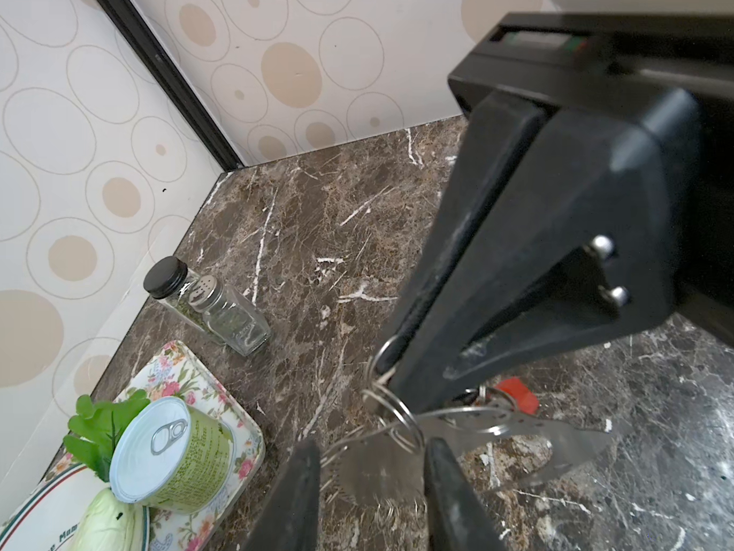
real distance the floral tray at x=176, y=374 to the can at x=172, y=454:
6.0 inches
proximity winner the floral tray at x=176, y=374 vs the can at x=172, y=454:
the can
the can at x=172, y=454 width across:
3.7 inches
